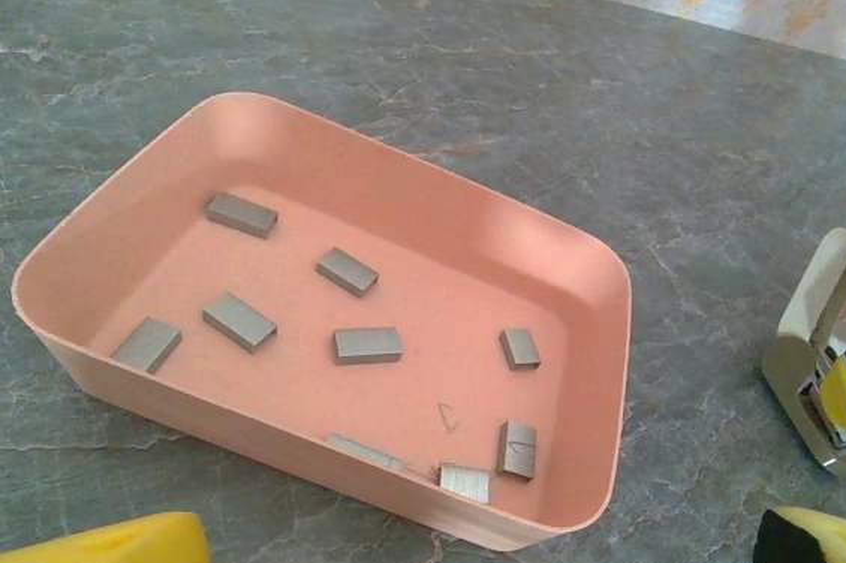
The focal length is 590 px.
How much is the width of the salmon-pink tray @ [470, 262]? 182 mm
